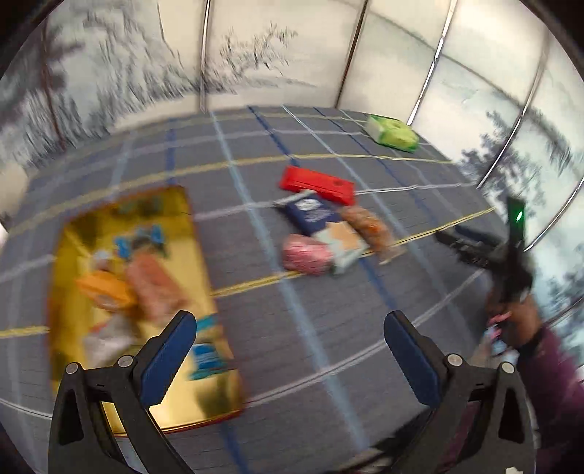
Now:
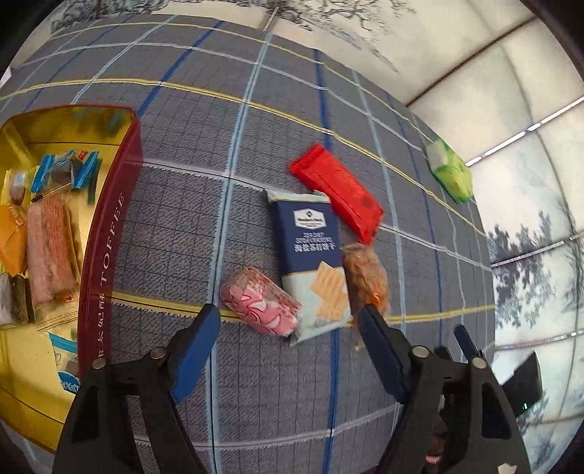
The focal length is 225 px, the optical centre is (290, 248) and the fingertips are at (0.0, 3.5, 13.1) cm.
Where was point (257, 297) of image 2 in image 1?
[303, 245]
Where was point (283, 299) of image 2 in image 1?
[317, 243]
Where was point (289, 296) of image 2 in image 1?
[320, 241]
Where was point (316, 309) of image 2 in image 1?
[341, 246]
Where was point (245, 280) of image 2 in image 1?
[291, 241]
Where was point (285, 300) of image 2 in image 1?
[319, 243]
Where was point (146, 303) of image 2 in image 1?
[239, 288]
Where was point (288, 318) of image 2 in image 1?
[326, 250]
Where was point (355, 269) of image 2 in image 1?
[353, 219]
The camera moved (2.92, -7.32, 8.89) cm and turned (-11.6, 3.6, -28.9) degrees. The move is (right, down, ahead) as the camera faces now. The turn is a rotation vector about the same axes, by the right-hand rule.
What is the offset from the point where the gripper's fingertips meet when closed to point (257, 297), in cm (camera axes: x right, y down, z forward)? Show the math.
Match in image 1: (303, 245)
Lens distortion: small
Without the rotation = (303, 245) rotated by (11.6, -3.6, 28.9) degrees = (301, 204)
Disparity in y = 204 - 297 = -93 px
Pixels from centre = 204 - 248 = -44 px
Depth = (focal length * move down - pixels from centre * move ahead) / disparity = (225 * (-7.32) - (-44) * 8.89) / (-93) = (-1647 - (-391.16)) / (-93) = -1255.84 / (-93) = 13.5 cm
Right of the camera = (x - centre x) * depth / focal length = (257 - 290) * 13.5 / 225 = -2.0 cm
Down from the camera = (y - centre y) * depth / focal length = (297 - 248) * 13.5 / 225 = 2.9 cm
Offset = (right, down, depth) - fingertips = (-2.0, 2.9, 13.5) - (0.0, 3.5, 13.1) = (-2.0, -0.6, 0.4) cm
Between the fingers? maybe
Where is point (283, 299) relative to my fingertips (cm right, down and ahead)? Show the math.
Match in image 1: (317, 243)
Lens distortion: small
Without the rotation = (317, 243) rotated by (11.6, -3.6, 28.9) degrees = (314, 209)
Disparity in y = 209 - 299 = -90 px
Pixels from centre = 209 - 248 = -39 px
Depth = (focal length * move down - pixels from centre * move ahead) / disparity = (225 * (-7.32) - (-39) * 8.89) / (-90) = (-1647 - (-346.71)) / (-90) = -1300.29 / (-90) = 14.4 cm
Right of the camera = (x - centre x) * depth / focal length = (283 - 290) * 14.4 / 225 = -0.4 cm
Down from the camera = (y - centre y) * depth / focal length = (299 - 248) * 14.4 / 225 = 3.3 cm
Offset = (right, down, depth) - fingertips = (-0.4, 3.3, 14.4) - (0.0, 3.5, 13.1) = (-0.4, -0.2, 1.3) cm
Between the fingers? maybe
